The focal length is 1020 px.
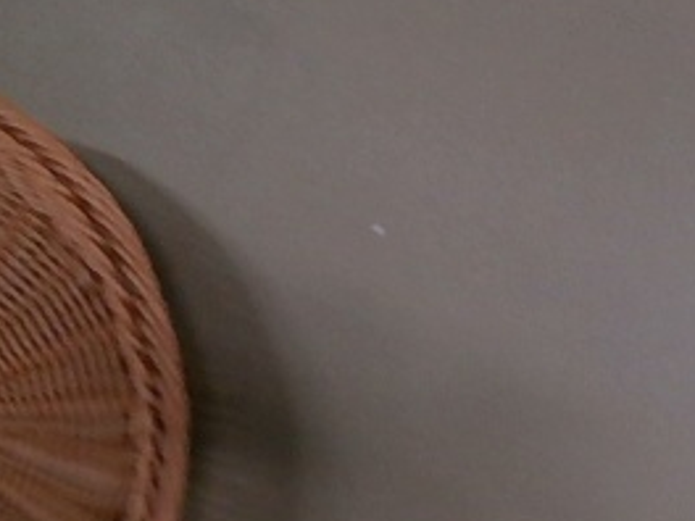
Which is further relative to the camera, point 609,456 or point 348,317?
point 348,317

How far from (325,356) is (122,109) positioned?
141 mm

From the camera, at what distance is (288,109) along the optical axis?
440 millimetres

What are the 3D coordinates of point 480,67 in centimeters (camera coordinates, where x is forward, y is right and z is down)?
(42.0, 5.5, -7.7)

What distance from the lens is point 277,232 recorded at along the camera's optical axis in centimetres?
43.7

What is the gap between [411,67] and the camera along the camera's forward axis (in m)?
0.427

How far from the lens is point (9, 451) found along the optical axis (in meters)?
0.447

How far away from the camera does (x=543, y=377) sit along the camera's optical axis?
40.3 centimetres

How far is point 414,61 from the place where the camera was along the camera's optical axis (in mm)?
427

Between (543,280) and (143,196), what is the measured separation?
0.177 metres

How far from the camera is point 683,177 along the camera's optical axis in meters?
0.395

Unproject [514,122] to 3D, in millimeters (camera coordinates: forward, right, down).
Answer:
(414, 68, -55)

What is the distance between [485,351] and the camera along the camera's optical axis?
0.410 metres

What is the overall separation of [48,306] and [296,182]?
4.69 inches

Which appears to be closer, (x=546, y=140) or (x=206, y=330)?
(x=546, y=140)

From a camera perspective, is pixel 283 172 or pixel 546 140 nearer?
pixel 546 140

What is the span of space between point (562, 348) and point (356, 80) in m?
0.140

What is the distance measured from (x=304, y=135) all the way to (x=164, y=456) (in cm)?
14.6

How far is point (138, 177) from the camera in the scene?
0.456m

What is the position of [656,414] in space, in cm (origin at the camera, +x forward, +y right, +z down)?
(39.0, 12.2, 6.0)

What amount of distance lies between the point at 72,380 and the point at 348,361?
0.391 feet
